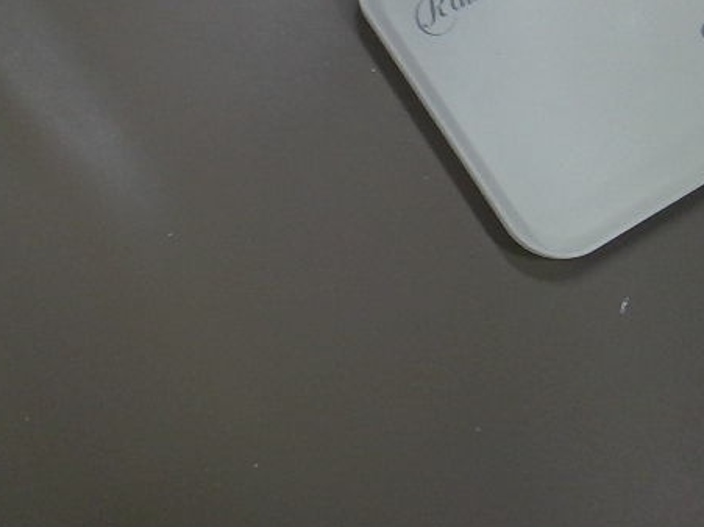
Query: Give me the depth of pixel (334, 410). (Unit: m)
Result: Around 0.381 m.
Query: Is pixel (3, 432) or pixel (687, 186) the nearer one?
Result: Pixel (3, 432).
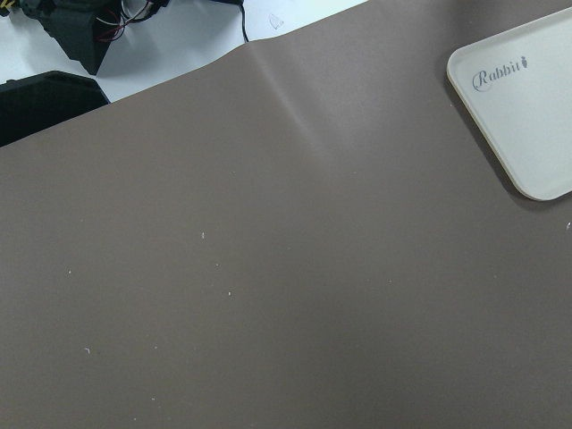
Query: Give me the depth of pixel (450, 186). (Unit: m)
Result: Around 0.491 m.
Query: Is pixel (477, 275) or pixel (379, 19) the nearer one?
Result: Pixel (477, 275).
